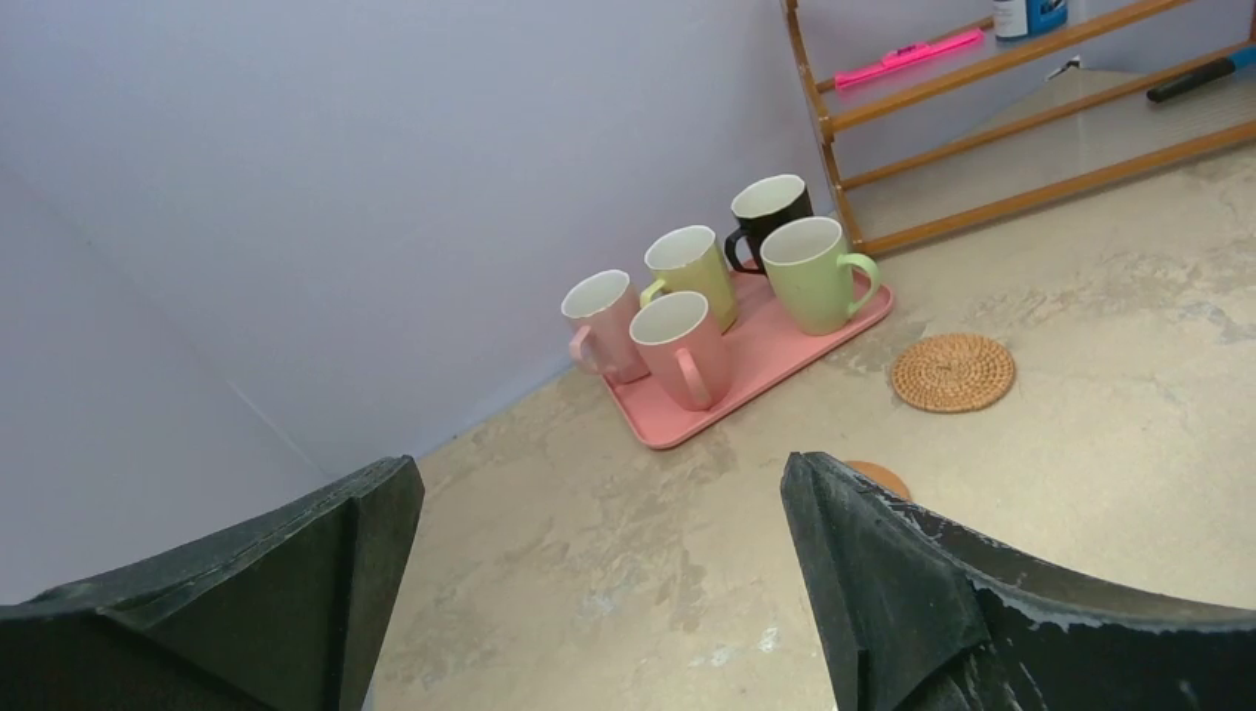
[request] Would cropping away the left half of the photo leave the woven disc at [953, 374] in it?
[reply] Yes.
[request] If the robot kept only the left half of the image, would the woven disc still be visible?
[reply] No.
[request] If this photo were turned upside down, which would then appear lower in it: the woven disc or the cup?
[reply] The cup.
